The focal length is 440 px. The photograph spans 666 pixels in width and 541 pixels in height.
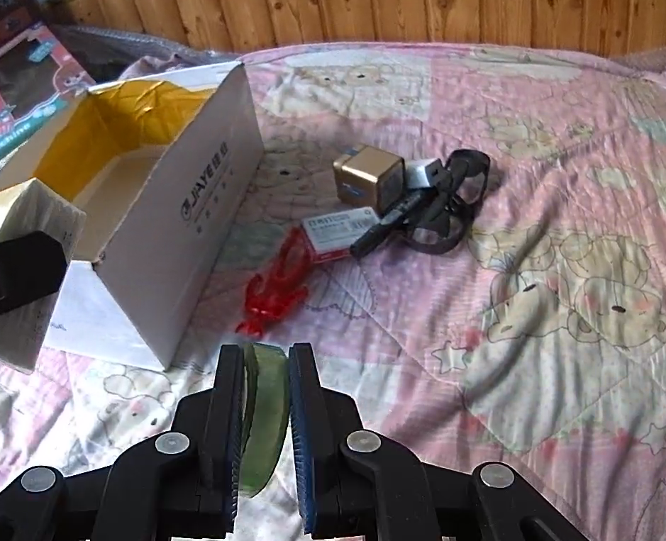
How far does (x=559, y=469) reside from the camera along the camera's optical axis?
0.774ft

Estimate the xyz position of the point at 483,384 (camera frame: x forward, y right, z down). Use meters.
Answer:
(0.286, 0.107, 0.079)

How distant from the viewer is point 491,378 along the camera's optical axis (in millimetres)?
289

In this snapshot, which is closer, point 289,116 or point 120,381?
point 120,381

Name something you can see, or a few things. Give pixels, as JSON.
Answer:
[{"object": "green tape roll", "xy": [264, 417]}]

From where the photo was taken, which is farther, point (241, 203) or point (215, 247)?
point (241, 203)

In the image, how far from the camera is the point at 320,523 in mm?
65

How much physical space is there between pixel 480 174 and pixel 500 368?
20.1cm

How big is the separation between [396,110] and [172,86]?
0.947 feet

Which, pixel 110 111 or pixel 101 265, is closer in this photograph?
pixel 101 265

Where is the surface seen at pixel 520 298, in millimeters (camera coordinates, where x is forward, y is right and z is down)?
(330, 152, 23)

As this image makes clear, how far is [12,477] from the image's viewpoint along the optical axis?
247mm

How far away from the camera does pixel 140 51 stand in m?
0.74

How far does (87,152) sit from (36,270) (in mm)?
479

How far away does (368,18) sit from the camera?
2.167 feet

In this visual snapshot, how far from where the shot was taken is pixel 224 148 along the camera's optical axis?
15.58 inches

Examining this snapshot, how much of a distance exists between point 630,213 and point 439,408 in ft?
0.98

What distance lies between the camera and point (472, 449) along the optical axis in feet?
0.84
